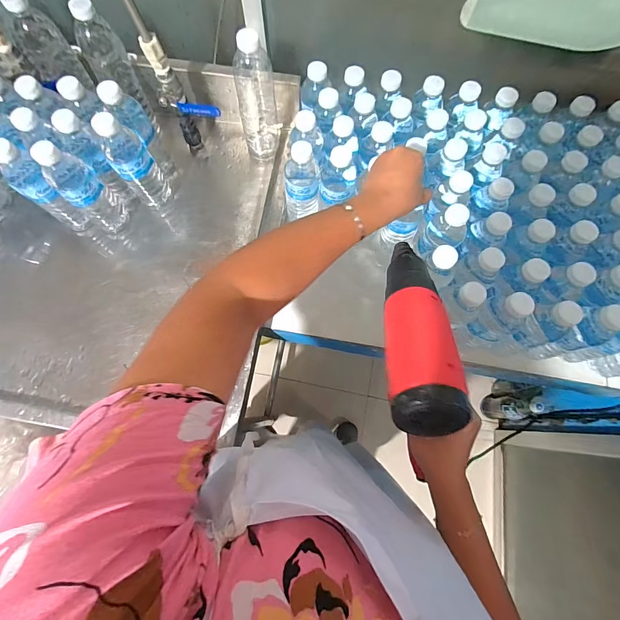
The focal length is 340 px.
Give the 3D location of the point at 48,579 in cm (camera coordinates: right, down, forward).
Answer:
(-9.6, 9.9, 12.6)

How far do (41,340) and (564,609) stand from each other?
2.078 m

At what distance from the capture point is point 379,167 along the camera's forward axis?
42.3cm

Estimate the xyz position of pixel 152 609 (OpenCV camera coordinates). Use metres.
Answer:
(-0.063, 0.119, 0.136)

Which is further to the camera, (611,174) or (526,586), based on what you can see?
(526,586)

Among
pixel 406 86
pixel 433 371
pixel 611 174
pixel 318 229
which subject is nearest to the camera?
pixel 433 371

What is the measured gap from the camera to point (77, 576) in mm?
129

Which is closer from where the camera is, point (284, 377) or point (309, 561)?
point (309, 561)

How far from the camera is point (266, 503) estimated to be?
214mm

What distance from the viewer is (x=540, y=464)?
1526 mm

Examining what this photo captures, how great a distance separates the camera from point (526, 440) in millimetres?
1560

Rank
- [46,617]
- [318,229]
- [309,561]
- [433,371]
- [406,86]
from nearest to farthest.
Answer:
[46,617]
[309,561]
[433,371]
[318,229]
[406,86]

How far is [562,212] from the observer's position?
1.695 ft

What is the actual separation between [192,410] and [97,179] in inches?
18.95

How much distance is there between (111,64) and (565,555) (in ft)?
7.214

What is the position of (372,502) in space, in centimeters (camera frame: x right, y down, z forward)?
(6.0, 18.4, 32.6)

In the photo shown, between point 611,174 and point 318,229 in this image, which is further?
point 611,174

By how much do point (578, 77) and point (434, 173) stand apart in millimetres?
609

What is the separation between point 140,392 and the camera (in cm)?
20.5

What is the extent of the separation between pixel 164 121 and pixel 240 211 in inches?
10.22

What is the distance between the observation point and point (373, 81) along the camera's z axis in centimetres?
59.7

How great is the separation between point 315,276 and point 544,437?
1.650 m

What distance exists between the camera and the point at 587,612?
1.389 meters
